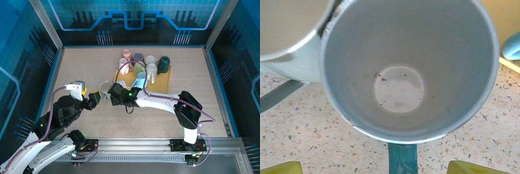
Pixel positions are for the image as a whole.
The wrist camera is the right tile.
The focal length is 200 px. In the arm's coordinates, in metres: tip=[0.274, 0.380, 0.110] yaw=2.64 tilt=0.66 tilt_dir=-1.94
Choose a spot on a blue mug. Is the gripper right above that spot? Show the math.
Blue mug: at (409, 59)
Going straight down, the gripper lands at: (384, 154)
Gap right in the image ≈ 0.025 m
Gap up in the image ≈ 0.084 m
Image right, in the arm's axes = (cos(yaw), sin(yaw)) = (cos(2.64), sin(2.64)) = (-0.877, 0.481)
Image up, in the arm's axes = (-sin(yaw), cos(yaw)) = (-0.481, -0.877)
Move = gap right * image right + gap up * image up = 0.025 * (-0.877, 0.481) + 0.084 * (-0.481, -0.877) = (-0.062, -0.062) m
Goal = tip + move = (0.274, 0.380) + (-0.062, -0.062) = (0.212, 0.318) m
Length of the move = sqrt((-0.062)^2 + (-0.062)^2) = 0.088 m
Lined up (within 0.02 m)? 0.088 >= 0.02, so no
